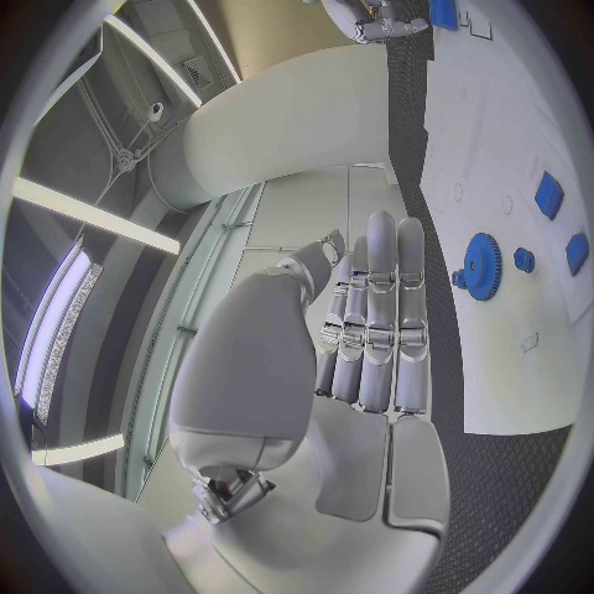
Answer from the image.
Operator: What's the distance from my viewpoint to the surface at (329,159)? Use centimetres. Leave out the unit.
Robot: 117.9
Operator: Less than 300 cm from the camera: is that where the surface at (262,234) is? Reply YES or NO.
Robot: YES
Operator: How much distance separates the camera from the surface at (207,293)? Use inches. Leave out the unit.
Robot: 58.1
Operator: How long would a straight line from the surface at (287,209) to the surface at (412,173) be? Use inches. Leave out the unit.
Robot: 51.9
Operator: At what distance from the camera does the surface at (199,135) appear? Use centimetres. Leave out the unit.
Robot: 100.8
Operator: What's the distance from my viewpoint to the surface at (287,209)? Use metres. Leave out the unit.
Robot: 1.503
